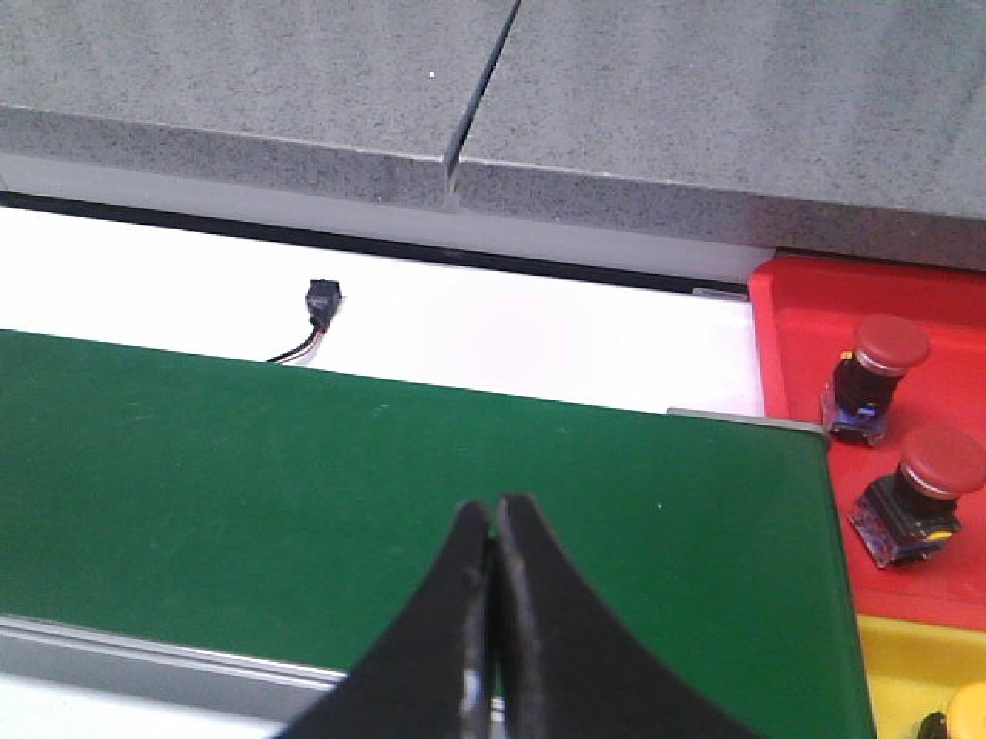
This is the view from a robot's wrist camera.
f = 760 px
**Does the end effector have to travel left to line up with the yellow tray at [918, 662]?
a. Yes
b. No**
b.

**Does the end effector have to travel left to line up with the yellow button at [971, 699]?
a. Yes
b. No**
b.

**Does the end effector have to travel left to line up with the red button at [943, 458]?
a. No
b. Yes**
a.

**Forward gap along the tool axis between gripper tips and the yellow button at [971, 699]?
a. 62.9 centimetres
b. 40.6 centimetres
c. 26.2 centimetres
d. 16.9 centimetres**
d.

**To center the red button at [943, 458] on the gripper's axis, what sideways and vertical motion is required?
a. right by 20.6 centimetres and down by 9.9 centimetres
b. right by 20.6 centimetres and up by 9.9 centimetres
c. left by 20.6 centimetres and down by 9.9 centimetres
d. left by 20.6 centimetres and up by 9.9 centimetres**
a.

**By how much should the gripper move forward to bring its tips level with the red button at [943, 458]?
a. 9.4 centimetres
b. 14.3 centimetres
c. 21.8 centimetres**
c.

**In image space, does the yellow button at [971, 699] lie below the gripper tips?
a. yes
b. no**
a.

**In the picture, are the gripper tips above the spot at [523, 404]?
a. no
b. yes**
a.

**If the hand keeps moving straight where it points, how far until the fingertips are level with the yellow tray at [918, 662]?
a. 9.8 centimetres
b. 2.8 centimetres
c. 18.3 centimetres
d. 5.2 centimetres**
c.

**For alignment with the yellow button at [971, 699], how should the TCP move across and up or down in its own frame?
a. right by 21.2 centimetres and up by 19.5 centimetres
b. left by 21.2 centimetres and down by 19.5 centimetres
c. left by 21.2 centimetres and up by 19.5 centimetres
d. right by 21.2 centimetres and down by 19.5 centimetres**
d.

